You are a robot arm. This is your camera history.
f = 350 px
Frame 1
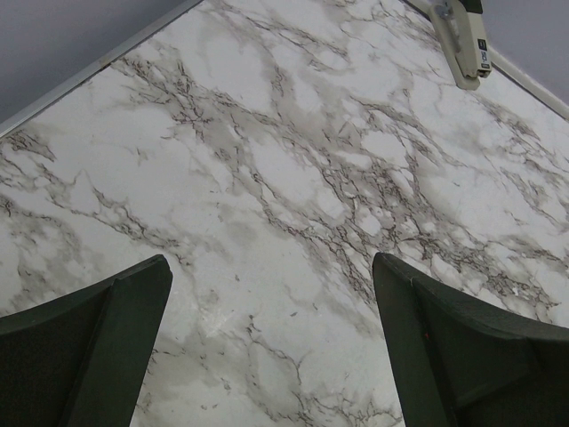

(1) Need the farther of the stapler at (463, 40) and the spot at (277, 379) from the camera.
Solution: stapler at (463, 40)
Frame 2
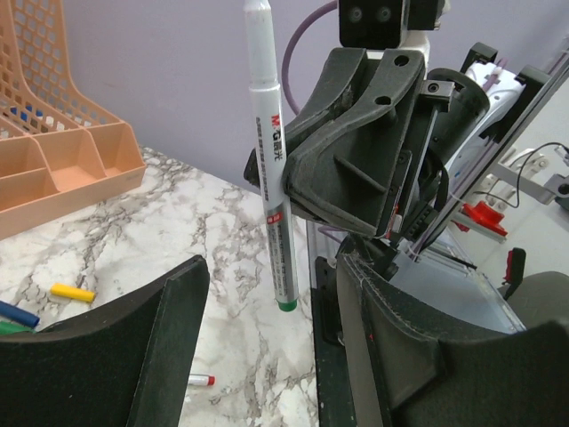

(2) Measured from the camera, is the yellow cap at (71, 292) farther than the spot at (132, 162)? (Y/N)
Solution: N.
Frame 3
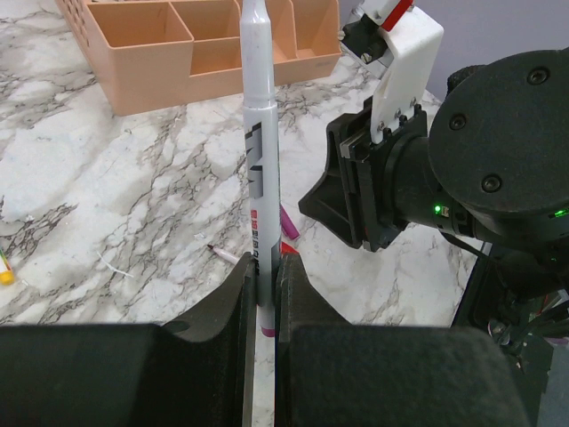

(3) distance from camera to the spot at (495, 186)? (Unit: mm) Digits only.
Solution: 118
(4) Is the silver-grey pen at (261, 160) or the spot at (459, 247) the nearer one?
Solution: silver-grey pen at (261, 160)
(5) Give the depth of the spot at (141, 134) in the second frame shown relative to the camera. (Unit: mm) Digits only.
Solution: 742
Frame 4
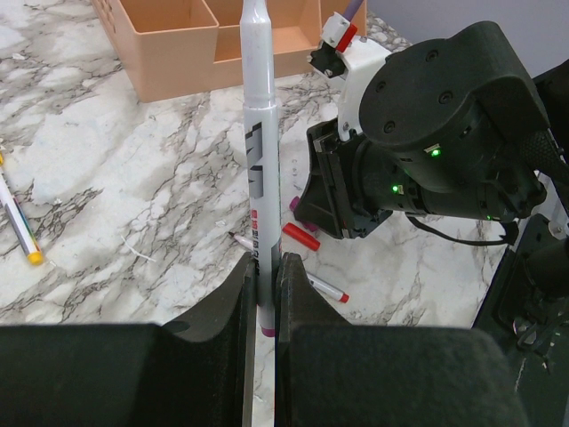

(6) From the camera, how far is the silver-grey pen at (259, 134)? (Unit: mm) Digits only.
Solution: 98
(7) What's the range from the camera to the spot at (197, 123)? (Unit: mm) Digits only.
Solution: 396
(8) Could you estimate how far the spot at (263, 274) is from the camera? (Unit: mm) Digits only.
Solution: 124
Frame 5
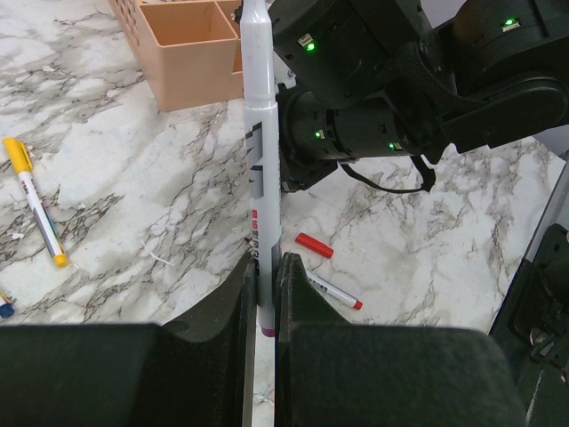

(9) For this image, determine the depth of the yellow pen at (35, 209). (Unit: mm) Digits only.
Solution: 305
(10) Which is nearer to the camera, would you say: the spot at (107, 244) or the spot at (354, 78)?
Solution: spot at (354, 78)
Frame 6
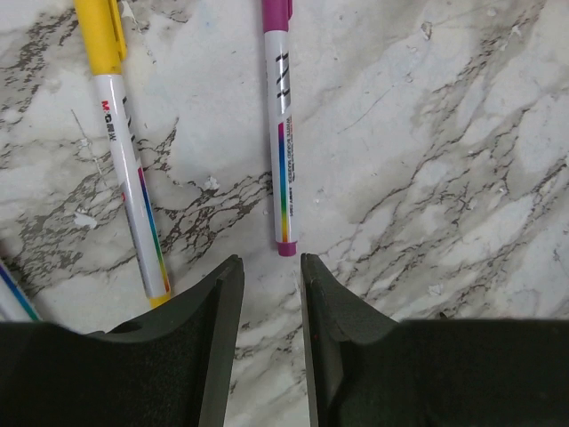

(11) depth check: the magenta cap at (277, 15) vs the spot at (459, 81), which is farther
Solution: spot at (459, 81)
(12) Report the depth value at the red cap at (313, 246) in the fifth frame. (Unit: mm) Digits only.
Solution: 364
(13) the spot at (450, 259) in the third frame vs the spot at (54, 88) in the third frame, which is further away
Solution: spot at (450, 259) in the third frame
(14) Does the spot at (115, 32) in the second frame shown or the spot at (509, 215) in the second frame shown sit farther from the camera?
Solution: spot at (509, 215) in the second frame shown
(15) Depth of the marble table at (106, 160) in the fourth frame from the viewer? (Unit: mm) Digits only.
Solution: 344
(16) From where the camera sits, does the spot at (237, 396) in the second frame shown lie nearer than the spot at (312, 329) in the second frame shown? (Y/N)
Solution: Y.
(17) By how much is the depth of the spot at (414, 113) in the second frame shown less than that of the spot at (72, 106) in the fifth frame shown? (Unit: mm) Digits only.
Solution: 171
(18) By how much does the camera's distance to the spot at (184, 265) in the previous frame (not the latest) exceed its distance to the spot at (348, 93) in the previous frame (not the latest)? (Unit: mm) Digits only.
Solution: 128
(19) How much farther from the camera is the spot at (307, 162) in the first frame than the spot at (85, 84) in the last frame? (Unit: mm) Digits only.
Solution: 211
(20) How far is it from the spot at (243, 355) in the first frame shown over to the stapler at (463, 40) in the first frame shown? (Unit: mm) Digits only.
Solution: 463
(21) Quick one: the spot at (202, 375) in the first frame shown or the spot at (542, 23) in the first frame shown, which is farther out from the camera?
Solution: spot at (542, 23) in the first frame shown
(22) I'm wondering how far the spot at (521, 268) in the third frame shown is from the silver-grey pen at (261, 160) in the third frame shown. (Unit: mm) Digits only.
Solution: 439
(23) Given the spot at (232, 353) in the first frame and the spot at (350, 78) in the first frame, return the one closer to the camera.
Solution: spot at (232, 353) in the first frame
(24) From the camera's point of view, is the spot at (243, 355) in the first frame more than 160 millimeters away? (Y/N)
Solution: Y.
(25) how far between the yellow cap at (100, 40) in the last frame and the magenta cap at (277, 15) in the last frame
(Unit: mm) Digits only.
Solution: 69
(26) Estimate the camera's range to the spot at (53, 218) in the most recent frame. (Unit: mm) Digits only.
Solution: 143
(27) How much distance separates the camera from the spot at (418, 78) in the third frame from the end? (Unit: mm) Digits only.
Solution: 163
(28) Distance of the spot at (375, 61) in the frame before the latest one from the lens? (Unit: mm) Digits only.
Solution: 185
